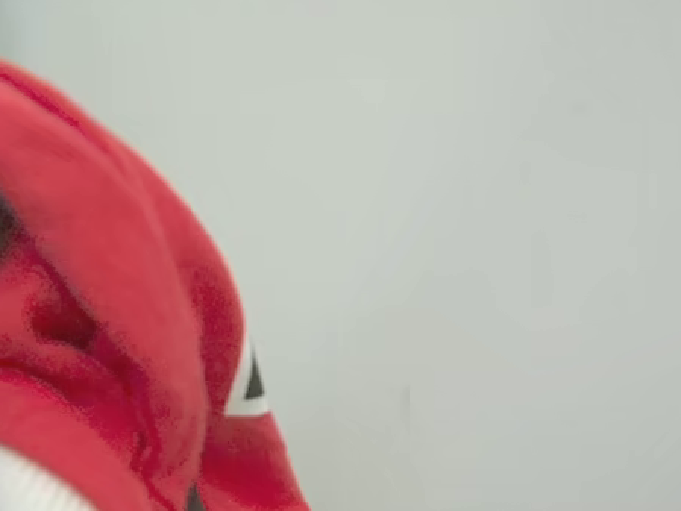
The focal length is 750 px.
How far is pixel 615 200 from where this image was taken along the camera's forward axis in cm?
55.3

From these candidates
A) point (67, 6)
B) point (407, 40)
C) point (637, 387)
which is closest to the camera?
point (637, 387)

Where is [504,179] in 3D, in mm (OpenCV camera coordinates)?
(111, -50, 596)

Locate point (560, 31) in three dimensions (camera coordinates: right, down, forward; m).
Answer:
(0.135, -0.141, 0.569)

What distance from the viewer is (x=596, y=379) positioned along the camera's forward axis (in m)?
0.561

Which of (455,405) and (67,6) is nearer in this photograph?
(455,405)

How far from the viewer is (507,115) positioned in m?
0.593

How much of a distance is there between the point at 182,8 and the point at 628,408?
0.544 m

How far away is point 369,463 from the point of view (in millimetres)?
677

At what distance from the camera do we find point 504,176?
0.595 meters

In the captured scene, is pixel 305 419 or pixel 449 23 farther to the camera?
pixel 305 419

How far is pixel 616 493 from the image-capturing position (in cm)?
55.4

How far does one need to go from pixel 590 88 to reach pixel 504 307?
15.2 cm

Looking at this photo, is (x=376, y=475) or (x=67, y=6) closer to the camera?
(x=376, y=475)

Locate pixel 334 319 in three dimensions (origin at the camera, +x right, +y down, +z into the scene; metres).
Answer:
(-0.006, 0.057, 0.691)

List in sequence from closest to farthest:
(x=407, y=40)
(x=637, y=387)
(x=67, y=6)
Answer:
(x=637, y=387) → (x=407, y=40) → (x=67, y=6)

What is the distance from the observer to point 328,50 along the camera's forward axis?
0.680m

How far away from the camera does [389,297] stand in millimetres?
656

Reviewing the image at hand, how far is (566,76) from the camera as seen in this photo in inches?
22.40

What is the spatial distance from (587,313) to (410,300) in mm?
137

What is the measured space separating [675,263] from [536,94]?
0.146 metres

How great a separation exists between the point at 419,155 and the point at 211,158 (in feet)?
0.756

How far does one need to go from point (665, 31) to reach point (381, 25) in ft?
0.668
